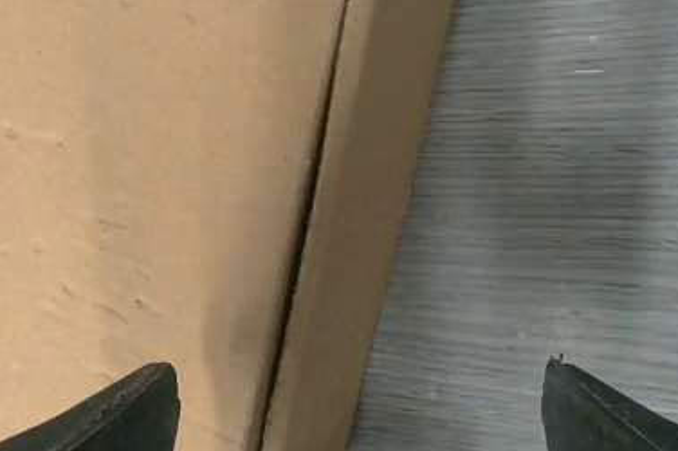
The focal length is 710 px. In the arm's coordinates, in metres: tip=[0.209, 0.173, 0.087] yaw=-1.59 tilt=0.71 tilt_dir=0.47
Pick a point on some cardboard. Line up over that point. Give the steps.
Cardboard: at (114, 87)
Where the gripper would land: (448, 289)
Offset right in the image ≈ -0.058 m
Offset up in the image ≈ 0.059 m
Image right, in the arm's axes = (cos(yaw), sin(yaw)) = (cos(-1.59), sin(-1.59)) = (-0.019, -1.000)
Image up, in the arm's axes = (-sin(yaw), cos(yaw)) = (1.000, -0.019)
Move = offset right × image right + offset up × image up = -0.058 × (-0.019, -1.000) + 0.059 × (1.000, -0.019) = (0.060, 0.057) m
New position = tip + move = (0.209, 0.173) + (0.060, 0.057) = (0.269, 0.230) m
Distance to move = √(0.060² + 0.057²) = 0.083 m
Lined up before moving (within 0.02 m)? 0.083 ≥ 0.02, so no
